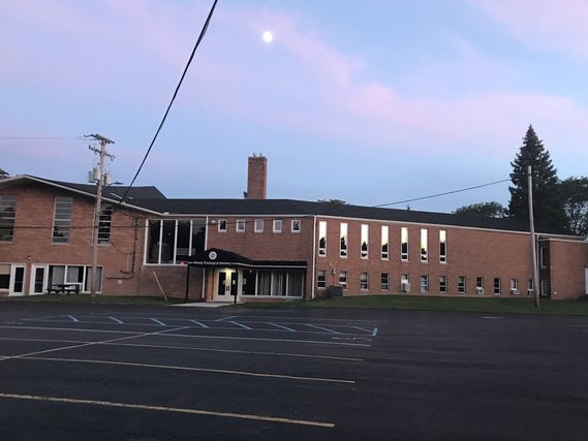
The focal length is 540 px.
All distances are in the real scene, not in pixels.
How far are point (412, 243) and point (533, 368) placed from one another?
3267cm

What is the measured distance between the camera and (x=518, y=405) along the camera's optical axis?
746 cm

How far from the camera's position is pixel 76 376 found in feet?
30.0

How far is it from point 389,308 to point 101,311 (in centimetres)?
1523

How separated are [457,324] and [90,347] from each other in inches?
552

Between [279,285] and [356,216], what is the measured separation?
813 cm

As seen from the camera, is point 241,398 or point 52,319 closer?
point 241,398

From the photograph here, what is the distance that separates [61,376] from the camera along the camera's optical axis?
914 centimetres

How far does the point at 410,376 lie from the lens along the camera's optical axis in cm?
963

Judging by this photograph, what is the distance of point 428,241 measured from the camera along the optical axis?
43565 millimetres

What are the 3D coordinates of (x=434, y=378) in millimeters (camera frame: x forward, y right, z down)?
(9446, 2502, 2815)

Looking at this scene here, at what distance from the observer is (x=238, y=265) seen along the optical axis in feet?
123

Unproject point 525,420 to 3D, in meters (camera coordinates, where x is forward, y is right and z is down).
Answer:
(6.63, 2.90, 2.52)

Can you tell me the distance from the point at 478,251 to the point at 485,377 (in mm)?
37068

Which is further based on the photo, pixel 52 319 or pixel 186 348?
pixel 52 319

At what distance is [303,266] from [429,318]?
16.2 meters

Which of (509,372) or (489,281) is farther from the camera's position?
(489,281)

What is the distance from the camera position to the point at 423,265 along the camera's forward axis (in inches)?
1692

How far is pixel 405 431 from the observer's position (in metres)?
6.13

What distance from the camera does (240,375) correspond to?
9441 millimetres

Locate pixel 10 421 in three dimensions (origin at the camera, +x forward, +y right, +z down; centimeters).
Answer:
(639, -336, 239)

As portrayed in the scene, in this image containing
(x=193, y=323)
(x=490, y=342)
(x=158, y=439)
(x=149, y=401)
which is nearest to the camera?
(x=158, y=439)

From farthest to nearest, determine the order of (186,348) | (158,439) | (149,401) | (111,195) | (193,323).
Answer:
(111,195)
(193,323)
(186,348)
(149,401)
(158,439)
